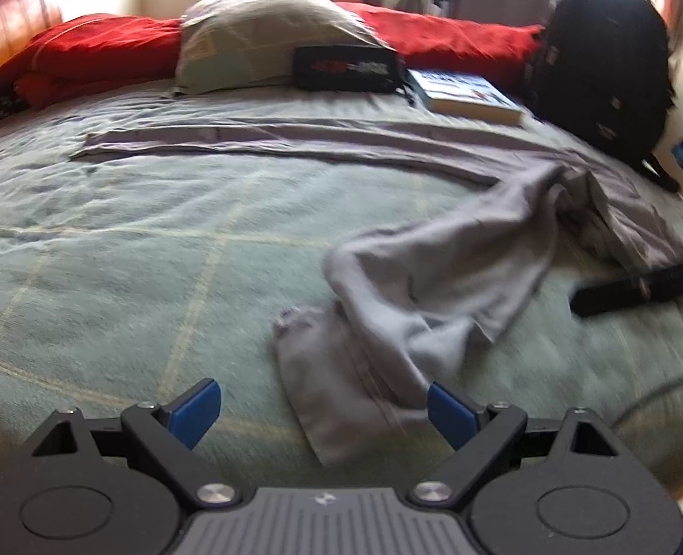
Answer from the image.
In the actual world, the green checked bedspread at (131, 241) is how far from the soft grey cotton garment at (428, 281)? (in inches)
That's roughly 9.0 inches.
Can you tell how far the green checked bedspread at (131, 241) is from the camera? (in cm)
Its depth is about 26.1 centimetres.
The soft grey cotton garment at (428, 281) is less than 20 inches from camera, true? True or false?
True.
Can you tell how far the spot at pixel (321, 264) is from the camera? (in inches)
The camera is 10.1 inches from the spot at pixel (321, 264).
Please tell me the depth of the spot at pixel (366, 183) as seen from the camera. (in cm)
The spot at pixel (366, 183) sits about 35.2 centimetres away.
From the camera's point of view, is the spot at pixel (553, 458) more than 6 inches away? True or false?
False.
